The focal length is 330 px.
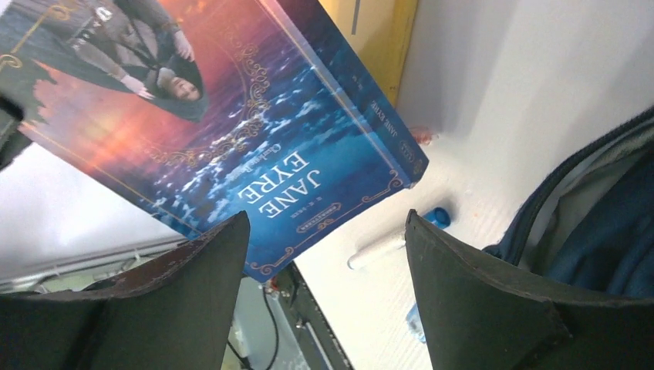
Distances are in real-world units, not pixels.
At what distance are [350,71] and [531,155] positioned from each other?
11.5 cm

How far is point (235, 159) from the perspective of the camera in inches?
7.69

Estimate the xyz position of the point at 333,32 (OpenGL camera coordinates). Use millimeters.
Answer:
(2, 77, -167)

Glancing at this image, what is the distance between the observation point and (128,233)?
79.2 cm

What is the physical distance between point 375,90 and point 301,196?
82mm

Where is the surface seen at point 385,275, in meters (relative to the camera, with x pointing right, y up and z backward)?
(0.054, -0.088, -0.323)

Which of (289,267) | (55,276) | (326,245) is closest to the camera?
(326,245)

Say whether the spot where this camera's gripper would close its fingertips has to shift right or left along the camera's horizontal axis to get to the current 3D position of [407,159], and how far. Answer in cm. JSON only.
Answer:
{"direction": "right", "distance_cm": 5.2}

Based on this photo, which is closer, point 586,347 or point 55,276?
point 586,347

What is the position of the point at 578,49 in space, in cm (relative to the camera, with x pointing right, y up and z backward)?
(12.4, 6.7, -16.3)

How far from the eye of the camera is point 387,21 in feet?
0.845

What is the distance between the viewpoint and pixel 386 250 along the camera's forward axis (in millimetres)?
309

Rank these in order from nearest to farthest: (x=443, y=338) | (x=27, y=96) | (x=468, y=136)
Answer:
(x=443, y=338)
(x=27, y=96)
(x=468, y=136)

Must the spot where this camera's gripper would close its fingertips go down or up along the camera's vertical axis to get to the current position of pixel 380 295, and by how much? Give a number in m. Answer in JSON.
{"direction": "down", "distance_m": 0.095}

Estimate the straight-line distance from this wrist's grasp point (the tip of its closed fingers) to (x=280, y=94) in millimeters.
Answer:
73

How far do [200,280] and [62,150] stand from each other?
0.143 metres

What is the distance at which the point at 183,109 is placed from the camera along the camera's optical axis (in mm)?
173

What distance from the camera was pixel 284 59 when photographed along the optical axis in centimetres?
16.3

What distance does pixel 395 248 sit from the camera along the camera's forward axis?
30.2 centimetres

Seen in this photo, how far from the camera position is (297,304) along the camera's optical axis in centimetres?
52.6

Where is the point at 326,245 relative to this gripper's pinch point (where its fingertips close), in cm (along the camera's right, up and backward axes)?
(-0.2, -5.9, -27.1)

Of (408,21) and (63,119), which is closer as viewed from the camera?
(63,119)

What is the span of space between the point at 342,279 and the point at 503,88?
27.7 centimetres

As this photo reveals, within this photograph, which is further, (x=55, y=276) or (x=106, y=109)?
(x=55, y=276)

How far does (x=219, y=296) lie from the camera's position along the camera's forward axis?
10.9cm

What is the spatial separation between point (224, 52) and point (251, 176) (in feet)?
0.243
